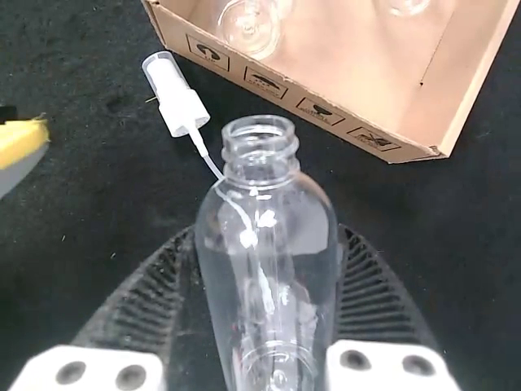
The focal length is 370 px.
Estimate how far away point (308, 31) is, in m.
0.222
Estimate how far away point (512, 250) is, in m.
0.231
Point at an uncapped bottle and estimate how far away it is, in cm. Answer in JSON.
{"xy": [264, 211], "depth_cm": 10.9}
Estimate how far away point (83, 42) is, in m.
0.214
